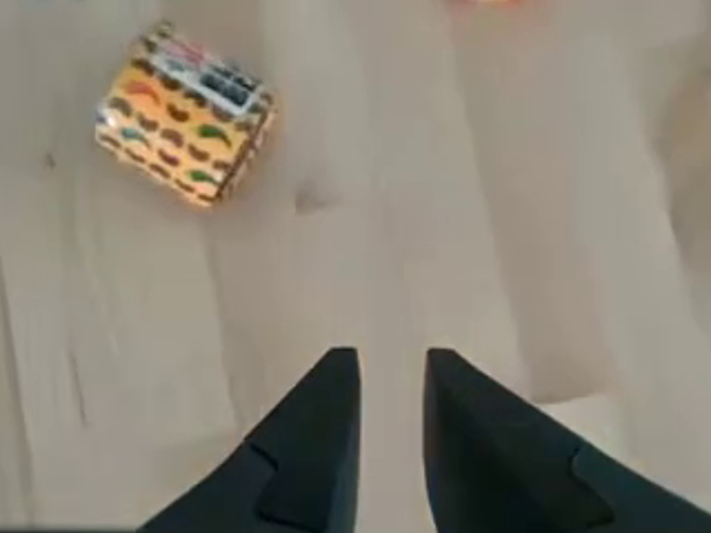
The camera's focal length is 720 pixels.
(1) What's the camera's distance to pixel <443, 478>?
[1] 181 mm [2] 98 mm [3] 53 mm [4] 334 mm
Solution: 2
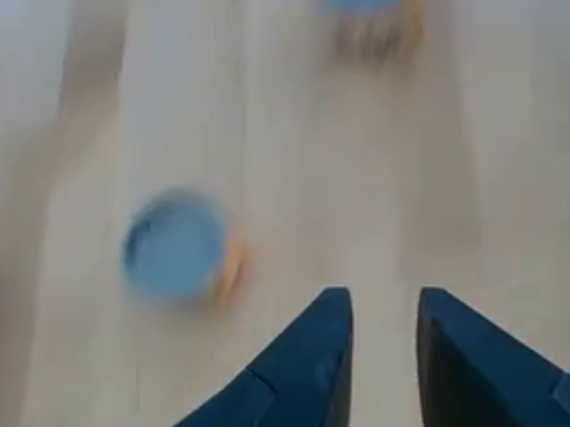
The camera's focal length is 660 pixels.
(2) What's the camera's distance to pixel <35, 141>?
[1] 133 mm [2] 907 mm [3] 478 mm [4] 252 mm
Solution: 3
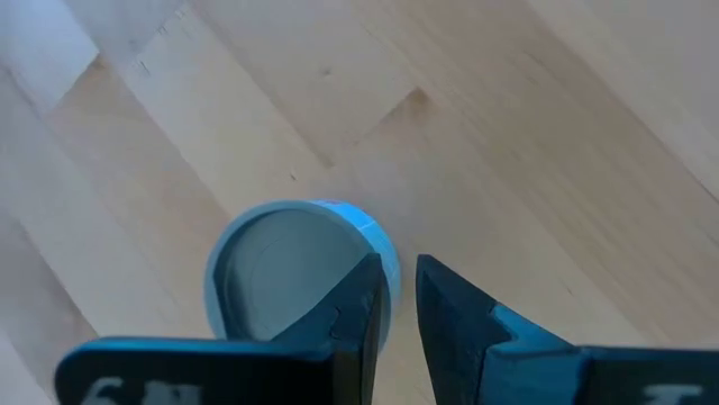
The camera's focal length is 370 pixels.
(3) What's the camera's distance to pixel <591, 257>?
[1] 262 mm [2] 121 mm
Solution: 2
